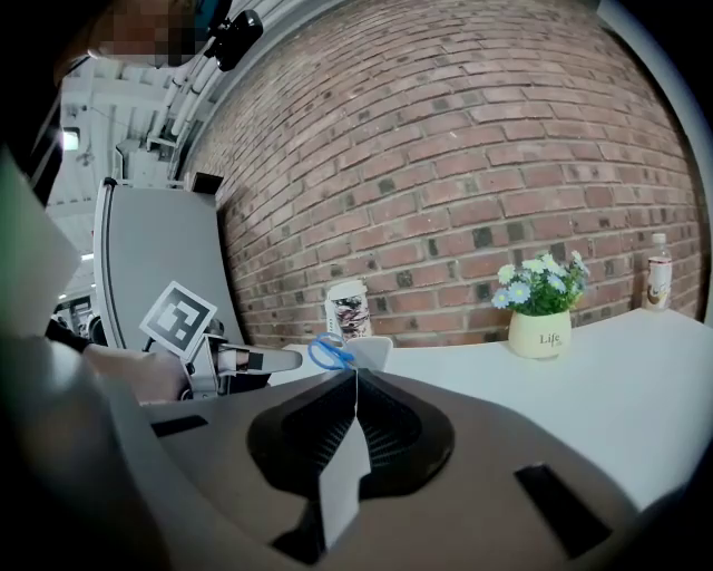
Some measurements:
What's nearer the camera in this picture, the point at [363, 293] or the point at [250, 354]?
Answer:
The point at [250, 354].
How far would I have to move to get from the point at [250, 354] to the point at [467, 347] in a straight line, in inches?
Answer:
15.8 in.
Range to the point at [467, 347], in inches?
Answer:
12.7 in.
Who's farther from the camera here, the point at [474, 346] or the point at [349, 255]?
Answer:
The point at [349, 255].
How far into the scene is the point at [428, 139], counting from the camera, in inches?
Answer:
11.8 in.
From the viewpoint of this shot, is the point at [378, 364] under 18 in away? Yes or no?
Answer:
Yes.
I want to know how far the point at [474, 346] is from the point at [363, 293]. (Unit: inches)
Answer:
10.8 in.
